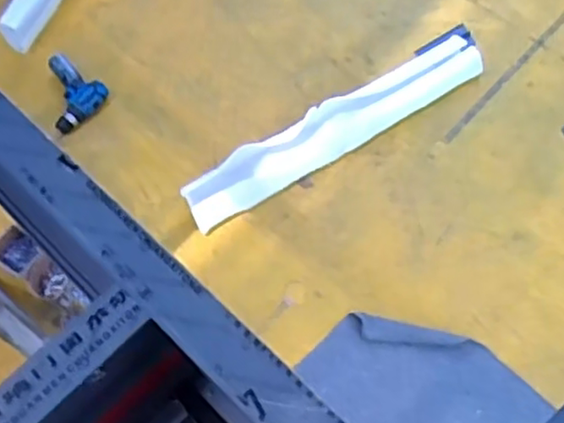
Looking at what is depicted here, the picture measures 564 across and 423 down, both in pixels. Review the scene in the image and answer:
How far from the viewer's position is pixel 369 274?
4.798 ft

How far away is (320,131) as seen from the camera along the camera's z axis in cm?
155.8

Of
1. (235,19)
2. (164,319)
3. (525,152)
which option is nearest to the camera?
(164,319)

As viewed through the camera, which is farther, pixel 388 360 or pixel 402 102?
pixel 402 102

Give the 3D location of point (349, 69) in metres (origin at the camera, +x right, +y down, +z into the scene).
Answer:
(0.167, -0.350, 1.656)

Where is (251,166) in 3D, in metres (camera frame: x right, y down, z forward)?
(-0.069, -0.104, 1.553)

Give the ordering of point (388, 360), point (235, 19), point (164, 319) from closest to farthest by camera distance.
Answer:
point (164, 319), point (388, 360), point (235, 19)

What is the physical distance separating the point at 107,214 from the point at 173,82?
4.748ft

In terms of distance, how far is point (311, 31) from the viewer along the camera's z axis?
1.718m

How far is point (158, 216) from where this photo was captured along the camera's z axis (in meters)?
1.539

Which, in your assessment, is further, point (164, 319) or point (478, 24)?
point (478, 24)

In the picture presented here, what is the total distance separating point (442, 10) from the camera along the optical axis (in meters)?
1.648

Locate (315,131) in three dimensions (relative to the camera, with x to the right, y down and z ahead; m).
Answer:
(0.079, -0.185, 1.560)

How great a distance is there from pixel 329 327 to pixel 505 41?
81.5 centimetres

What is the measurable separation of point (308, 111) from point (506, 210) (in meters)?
0.501

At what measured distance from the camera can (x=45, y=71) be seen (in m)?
1.726

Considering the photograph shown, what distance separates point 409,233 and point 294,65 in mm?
532

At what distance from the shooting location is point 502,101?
156.5cm

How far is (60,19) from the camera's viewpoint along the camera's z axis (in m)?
1.854

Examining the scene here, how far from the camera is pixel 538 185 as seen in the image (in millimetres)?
1425

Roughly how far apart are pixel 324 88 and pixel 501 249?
591mm

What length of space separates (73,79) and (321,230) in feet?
2.421

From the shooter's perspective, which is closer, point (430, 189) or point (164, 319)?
point (164, 319)
